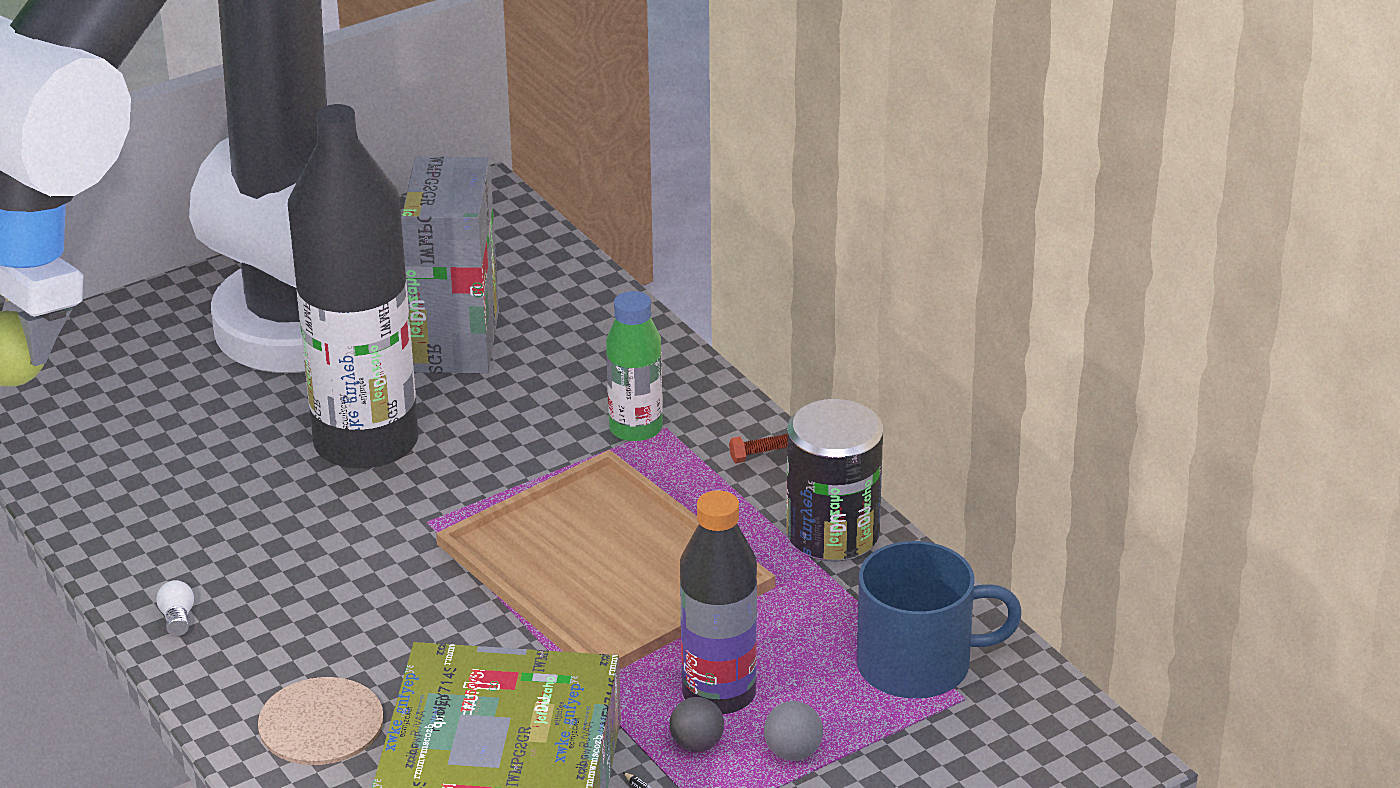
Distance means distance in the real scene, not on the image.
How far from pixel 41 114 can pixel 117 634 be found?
1.324 feet

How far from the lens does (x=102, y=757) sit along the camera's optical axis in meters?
2.912

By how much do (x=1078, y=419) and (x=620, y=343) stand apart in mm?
433

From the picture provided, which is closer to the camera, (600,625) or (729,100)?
(600,625)

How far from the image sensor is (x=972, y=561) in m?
2.800

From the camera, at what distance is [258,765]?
6.997 ft

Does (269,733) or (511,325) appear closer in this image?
(269,733)

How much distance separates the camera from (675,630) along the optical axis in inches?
87.91

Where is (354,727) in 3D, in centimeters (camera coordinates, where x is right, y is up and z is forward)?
(-25.4, -24.5, 215.9)

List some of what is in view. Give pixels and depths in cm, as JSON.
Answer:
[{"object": "coaster", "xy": [320, 721], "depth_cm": 216.4}, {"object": "mug", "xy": [921, 619], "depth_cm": 213.7}]

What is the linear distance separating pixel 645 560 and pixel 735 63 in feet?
2.396

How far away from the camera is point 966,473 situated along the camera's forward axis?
2756 mm

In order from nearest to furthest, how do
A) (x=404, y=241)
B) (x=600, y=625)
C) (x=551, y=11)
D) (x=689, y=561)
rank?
(x=689, y=561)
(x=600, y=625)
(x=404, y=241)
(x=551, y=11)

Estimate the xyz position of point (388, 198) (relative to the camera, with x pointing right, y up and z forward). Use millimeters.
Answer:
(-244, 153, 2305)

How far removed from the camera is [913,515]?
9.414 feet

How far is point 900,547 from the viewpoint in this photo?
7.223ft

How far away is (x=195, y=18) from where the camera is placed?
11.508 feet

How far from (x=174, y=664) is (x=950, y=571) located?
590 mm
